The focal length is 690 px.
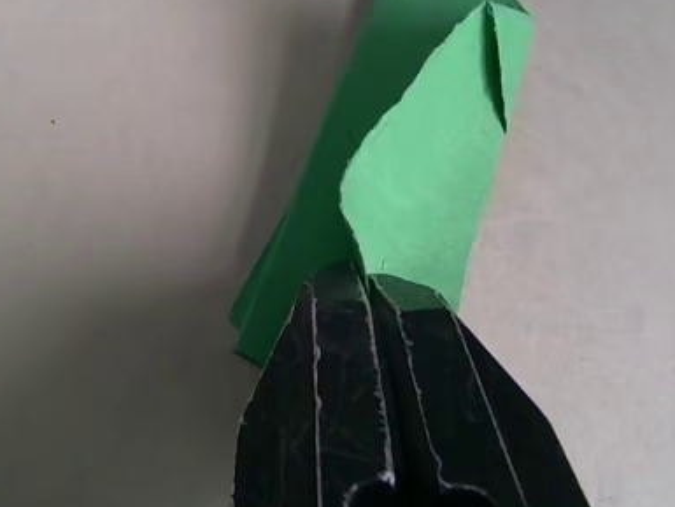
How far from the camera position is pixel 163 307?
9.0 centimetres

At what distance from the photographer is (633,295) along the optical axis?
0.538ft

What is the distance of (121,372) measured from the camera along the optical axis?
0.084 metres

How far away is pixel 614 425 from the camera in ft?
0.449

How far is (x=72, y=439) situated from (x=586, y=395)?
0.097 metres

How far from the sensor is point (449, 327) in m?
0.079

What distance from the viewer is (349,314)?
3.31 inches

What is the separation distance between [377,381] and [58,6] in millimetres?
72

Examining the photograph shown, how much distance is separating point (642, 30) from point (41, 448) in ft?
0.824

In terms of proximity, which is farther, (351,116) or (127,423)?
(351,116)

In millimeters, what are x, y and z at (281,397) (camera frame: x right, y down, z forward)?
(-6, 15, 72)

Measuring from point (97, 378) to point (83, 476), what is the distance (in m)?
0.011

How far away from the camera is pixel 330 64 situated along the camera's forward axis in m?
0.130

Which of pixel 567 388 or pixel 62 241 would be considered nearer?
pixel 62 241

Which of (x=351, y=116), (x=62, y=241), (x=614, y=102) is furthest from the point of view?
(x=614, y=102)

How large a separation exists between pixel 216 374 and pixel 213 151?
0.113ft

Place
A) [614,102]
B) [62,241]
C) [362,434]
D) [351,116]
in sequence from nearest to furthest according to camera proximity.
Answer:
1. [362,434]
2. [62,241]
3. [351,116]
4. [614,102]

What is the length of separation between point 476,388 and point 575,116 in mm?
137

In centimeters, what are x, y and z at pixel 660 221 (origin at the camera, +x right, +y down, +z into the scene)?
(8.9, -0.9, 19.0)

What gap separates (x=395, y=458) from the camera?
0.063 m

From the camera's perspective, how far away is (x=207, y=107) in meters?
0.107

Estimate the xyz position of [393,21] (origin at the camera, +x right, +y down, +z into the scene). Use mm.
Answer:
(12, -51, 148)
